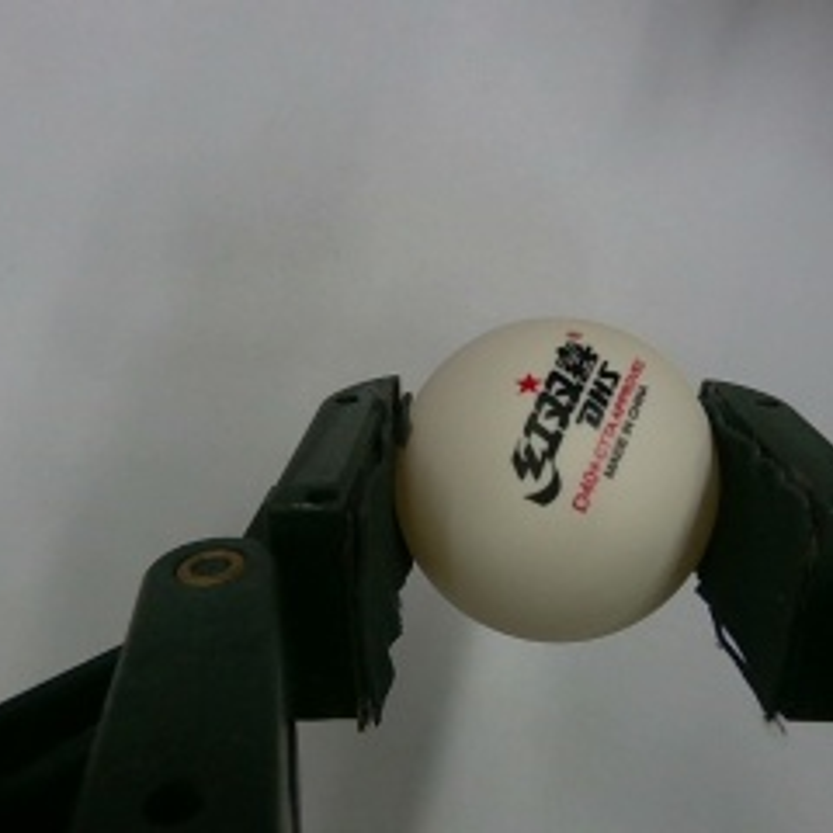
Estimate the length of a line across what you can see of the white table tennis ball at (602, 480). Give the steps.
Actual size ≈ 3.5 cm
Opposite edges: (397, 480), (716, 480)
Size in pixels = 716 - 397 = 319 px
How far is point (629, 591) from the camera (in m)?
0.077
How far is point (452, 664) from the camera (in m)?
0.172
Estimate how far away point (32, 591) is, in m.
0.168
